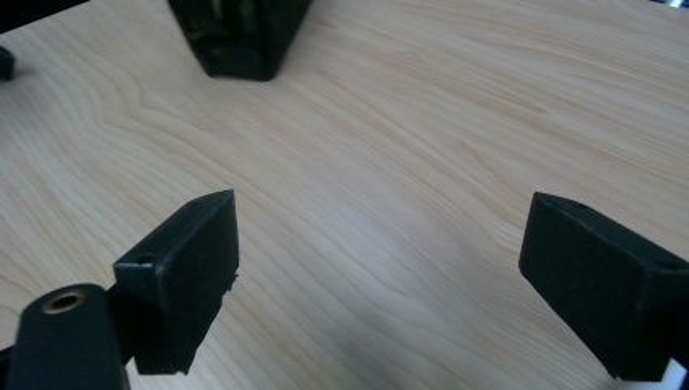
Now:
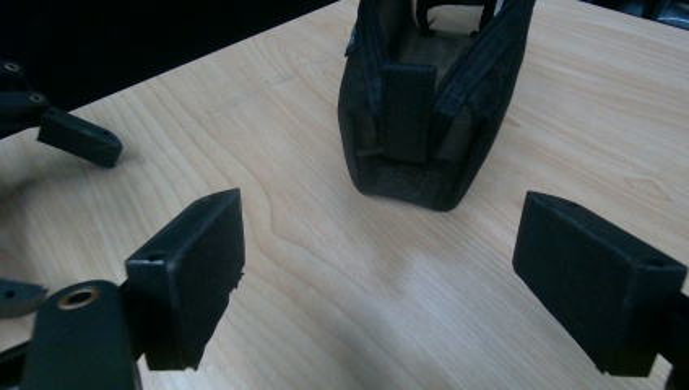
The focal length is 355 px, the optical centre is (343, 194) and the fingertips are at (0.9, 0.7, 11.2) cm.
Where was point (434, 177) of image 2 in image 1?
[251, 53]
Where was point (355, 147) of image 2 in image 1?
[187, 32]
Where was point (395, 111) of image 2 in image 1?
out of view
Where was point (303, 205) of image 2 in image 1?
[165, 88]
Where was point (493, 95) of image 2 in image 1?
out of view
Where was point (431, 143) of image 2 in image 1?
[230, 17]
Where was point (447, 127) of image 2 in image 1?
[237, 4]
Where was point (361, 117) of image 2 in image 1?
[180, 6]
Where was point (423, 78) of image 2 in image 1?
out of view
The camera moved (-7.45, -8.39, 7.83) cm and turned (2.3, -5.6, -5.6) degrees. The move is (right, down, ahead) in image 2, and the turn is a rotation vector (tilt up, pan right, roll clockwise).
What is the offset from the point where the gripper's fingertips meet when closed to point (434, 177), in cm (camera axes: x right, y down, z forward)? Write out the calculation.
Same point in image 1: (251, 53)
Lens distortion: small
Without the rotation = (251, 53) rotated by (-2.3, 5.6, 5.6) degrees = (301, 65)
Shift in x = 301 − 434 = -133 px
Pixels from centre = 301 − 343 = -42 px
Depth = (focal length × move right − pixels from centre × move ahead) ÷ shift = (355 × (-7.45) − (-42) × 7.83) ÷ (-133) = (-2644.75 − (-328.86)) ÷ (-133) = -2315.89 ÷ (-133) = 17.4 cm
Right of the camera = (x − centre x) × depth ÷ focal length = (434 − 343) × 17.4 ÷ 355 = 4.5 cm
Down from the camera = (y − centre y) × depth ÷ focal length = (177 − 194) × 17.4 ÷ 355 = -0.8 cm
Offset = (right, down, depth) − fingertips = (4.5, -0.8, 17.4) − (0.9, 0.7, 11.2) = (3.6, -1.5, 6.2) cm
Between the fingers? no
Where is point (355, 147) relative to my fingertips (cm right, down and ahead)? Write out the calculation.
Same point in image 1: (187, 32)
Lens distortion: small
Without the rotation = (187, 32) rotated by (-2.3, 5.6, 5.6) degrees = (244, 42)
Shift in x = 244 − 355 = -111 px
Pixels from centre = 244 − 343 = -99 px
Depth = (focal length × move right − pixels from centre × move ahead) ÷ shift = (355 × (-7.45) − (-99) × 7.83) ÷ (-111) = (-2644.75 − (-775.17)) ÷ (-111) = -1869.58 ÷ (-111) = 16.8 cm
Right of the camera = (x − centre x) × depth ÷ focal length = (355 − 343) × 16.8 ÷ 355 = 0.6 cm
Down from the camera = (y − centre y) × depth ÷ focal length = (147 − 194) × 16.8 ÷ 355 = -2.2 cm
Offset = (right, down, depth) − fingertips = (0.6, -2.2, 16.8) − (0.9, 0.7, 11.2) = (-0.3, -2.9, 5.6) cm
Between the fingers? no
